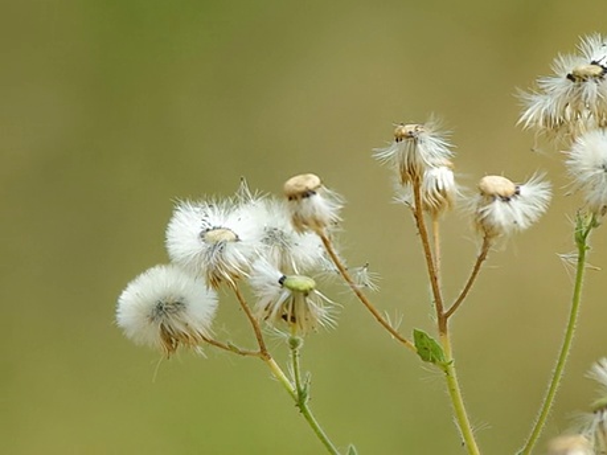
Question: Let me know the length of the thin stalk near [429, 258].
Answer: 2 cm

